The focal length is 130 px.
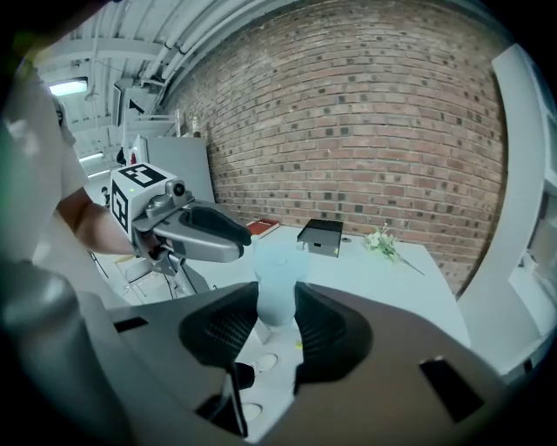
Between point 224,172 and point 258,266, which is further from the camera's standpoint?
point 224,172

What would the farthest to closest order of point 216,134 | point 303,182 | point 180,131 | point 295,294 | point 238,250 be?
point 180,131, point 216,134, point 303,182, point 238,250, point 295,294

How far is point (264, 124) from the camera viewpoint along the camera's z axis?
741mm

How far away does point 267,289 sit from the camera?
101 millimetres

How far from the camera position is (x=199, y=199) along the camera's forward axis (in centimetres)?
101.9

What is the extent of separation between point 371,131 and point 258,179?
74.8 centimetres

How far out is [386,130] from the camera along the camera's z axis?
0.453 meters

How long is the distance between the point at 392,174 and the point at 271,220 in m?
0.805

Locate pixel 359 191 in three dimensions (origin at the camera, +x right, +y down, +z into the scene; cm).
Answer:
(42.5, -15.8, 63.4)

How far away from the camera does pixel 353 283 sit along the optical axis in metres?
0.414

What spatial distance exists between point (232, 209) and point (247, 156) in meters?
0.504

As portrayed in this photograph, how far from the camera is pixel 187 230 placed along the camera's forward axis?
128mm

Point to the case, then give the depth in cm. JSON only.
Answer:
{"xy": [278, 283], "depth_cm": 10.4}

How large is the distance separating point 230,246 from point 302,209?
0.744 m

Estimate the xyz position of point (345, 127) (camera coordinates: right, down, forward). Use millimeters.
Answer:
(338, -474, 546)

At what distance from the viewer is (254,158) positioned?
2.867 feet

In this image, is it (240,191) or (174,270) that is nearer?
(174,270)

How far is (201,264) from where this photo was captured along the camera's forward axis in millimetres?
589
